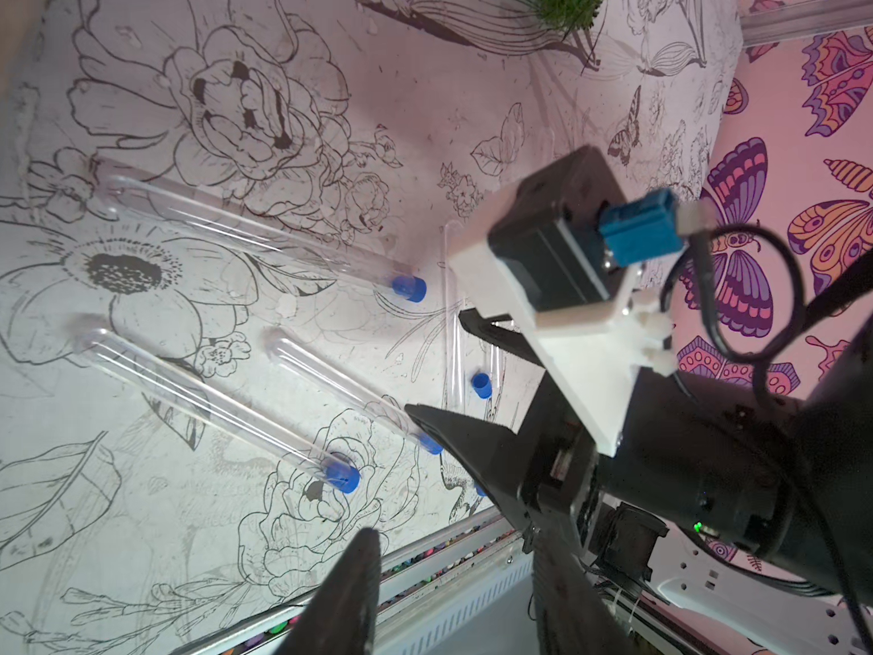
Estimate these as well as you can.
Operator: if the hand moves 3.4 cm straight ahead, does it still fall short of the bare tube near (104, 349)
Write 1 for yes and 0 for no.
Robot: 1
Operator: aim check on the stubby blue stopper near (408, 286), tolerance 2 cm
Write 1 for yes and 0 for no.
Robot: 0
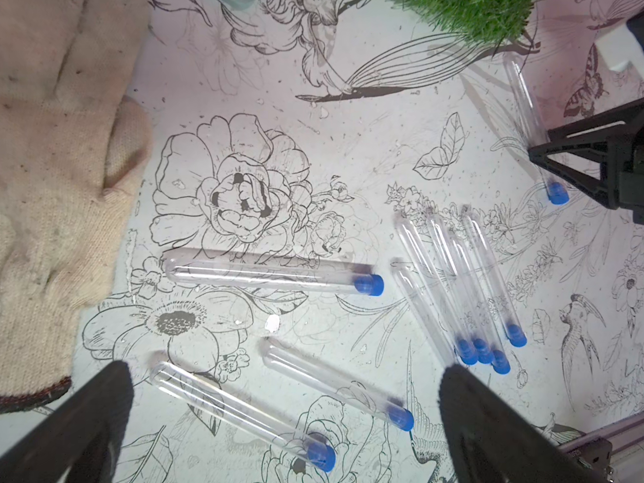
Operator: if the hand moves 3 cm straight ahead, does it still fall short of the tube near (169, 377)
Write 1 for yes and 0 for no.
Robot: 1
